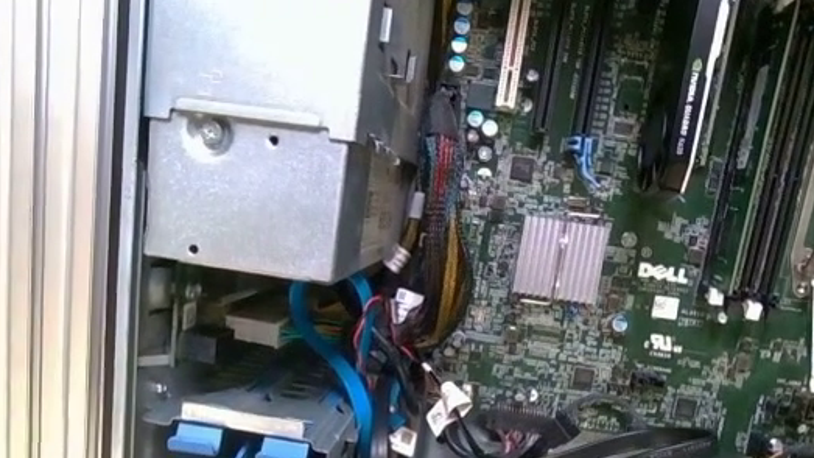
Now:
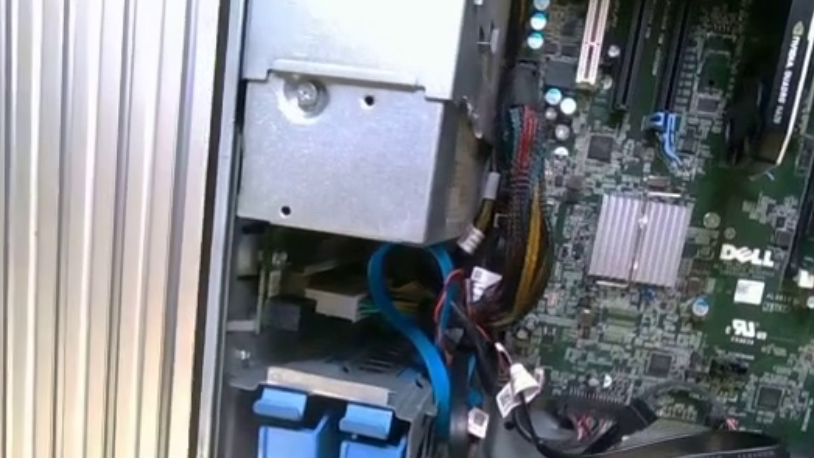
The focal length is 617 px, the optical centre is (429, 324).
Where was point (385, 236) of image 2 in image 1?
[294, 274]
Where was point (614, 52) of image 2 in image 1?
[532, 76]
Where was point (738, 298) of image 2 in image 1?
[655, 313]
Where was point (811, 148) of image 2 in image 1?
[719, 171]
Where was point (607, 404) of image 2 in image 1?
[533, 417]
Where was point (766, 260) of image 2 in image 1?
[680, 278]
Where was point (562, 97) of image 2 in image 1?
[484, 119]
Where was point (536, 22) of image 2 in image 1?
[457, 45]
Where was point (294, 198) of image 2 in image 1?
[202, 237]
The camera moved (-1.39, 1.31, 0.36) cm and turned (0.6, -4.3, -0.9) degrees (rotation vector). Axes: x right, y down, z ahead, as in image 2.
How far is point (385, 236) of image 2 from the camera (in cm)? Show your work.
Match in image 1: (294, 274)
Lens distortion: small
With the camera's turn undone = (294, 274) rotated by (-0.6, 4.3, 0.9) degrees = (343, 279)
Parallax in y = 279 - 236 = 43 px
Pixels from centre = 279 - 324 = -45 px
Depth = (focal length × move down - pixels from centre × move ahead) / parallax = (617 × 1.31 - (-45) × 0.36) / 43 = (808.27 - (-16.2)) / 43 = 824.47 / 43 = 19.2 cm
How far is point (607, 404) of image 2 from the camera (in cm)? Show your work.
Match in image 1: (533, 417)
Lens distortion: small
With the camera's turn undone = (533, 417) rotated by (-0.6, 4.3, 0.9) degrees = (580, 427)
Parallax in x = 580 - 607 = -27 px
Pixels from centre = 580 - 429 = 151 px
Depth = (focal length × move right - pixels from centre × move ahead) / parallax = (617 × (-1.39) - 151 × 0.36) / (-27) = (-857.63 - 54.36) / (-27) = -911.99 / (-27) = 33.8 cm
